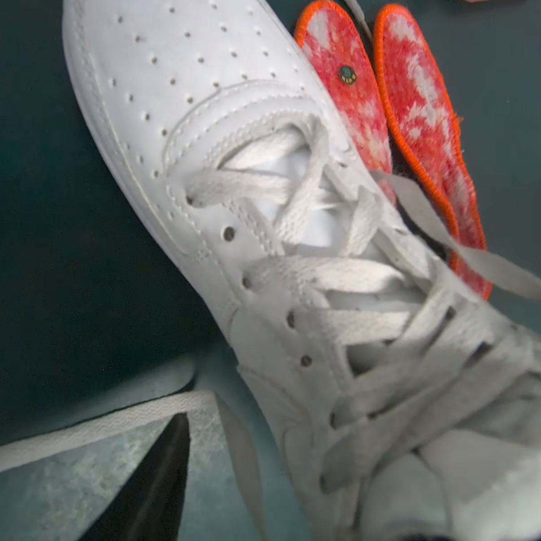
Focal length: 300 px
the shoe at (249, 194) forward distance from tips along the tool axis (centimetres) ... 2.7
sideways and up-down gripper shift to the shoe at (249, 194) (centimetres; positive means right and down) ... -0.4, -6.4
